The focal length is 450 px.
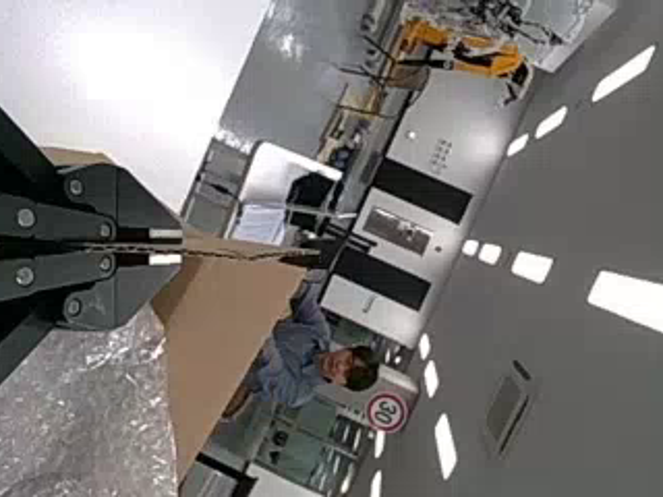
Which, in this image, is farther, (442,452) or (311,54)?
(442,452)

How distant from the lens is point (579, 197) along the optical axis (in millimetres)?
4703

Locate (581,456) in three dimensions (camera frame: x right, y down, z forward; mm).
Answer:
(1572, 1314, 2705)

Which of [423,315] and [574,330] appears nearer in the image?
[574,330]

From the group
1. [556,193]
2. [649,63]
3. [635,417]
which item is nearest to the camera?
[635,417]

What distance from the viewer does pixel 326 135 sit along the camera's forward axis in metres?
4.505

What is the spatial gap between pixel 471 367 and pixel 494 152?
5.748 metres

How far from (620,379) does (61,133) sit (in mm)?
3170

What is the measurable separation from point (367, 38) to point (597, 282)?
9.791 feet

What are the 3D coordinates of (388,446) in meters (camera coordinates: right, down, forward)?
(1.125, 3.876, 8.700)

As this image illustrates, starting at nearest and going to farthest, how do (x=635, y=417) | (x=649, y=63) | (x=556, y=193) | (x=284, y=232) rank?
1. (x=284, y=232)
2. (x=635, y=417)
3. (x=649, y=63)
4. (x=556, y=193)

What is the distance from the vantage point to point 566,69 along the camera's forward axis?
7.702 metres

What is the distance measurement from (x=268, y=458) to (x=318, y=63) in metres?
10.514

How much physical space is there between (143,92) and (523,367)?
14.589 ft

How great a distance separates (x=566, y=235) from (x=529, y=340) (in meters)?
1.211

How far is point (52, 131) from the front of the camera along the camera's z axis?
0.344 metres

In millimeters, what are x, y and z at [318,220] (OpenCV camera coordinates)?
(-45, -99, 1596)

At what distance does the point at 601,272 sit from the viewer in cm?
336.6

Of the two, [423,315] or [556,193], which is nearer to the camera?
[556,193]

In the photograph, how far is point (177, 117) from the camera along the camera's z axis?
1.596 ft

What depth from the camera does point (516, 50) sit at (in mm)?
5517

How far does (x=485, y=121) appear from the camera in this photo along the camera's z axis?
32.116 feet

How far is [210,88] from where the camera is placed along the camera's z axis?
0.523 meters
